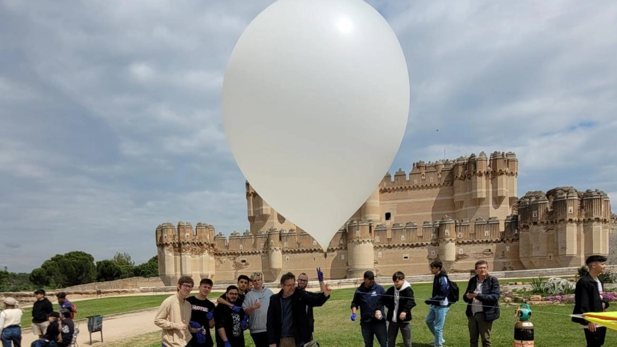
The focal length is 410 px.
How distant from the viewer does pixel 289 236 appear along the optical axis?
34156 mm

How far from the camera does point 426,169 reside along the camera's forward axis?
38688 millimetres

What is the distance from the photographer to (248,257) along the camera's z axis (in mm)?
35188

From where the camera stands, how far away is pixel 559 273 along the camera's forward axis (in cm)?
2009

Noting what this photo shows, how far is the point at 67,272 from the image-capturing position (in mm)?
48562

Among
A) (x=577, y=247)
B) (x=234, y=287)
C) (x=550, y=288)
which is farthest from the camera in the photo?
(x=577, y=247)

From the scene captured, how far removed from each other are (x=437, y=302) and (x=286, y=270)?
28.8 metres

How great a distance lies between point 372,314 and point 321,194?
1.83 meters

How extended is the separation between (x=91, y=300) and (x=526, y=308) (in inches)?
930

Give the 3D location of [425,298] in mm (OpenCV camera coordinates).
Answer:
(3928, 4194, 13758)

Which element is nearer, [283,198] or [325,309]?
[283,198]

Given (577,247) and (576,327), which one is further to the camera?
(577,247)

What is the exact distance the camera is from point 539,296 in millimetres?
11398

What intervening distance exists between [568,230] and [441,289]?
23.8 m

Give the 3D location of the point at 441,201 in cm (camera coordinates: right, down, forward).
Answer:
(1216, 253, 3738)

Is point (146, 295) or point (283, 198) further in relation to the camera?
point (146, 295)

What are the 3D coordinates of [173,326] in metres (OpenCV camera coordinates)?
(-1.41, 1.59, 4.27)

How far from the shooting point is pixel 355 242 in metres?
31.0

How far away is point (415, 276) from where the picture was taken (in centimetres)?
2334

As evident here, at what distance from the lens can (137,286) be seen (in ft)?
105

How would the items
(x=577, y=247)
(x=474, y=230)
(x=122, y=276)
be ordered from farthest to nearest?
(x=122, y=276)
(x=474, y=230)
(x=577, y=247)

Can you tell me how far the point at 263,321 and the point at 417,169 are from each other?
1429 inches

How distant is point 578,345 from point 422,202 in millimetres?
32608
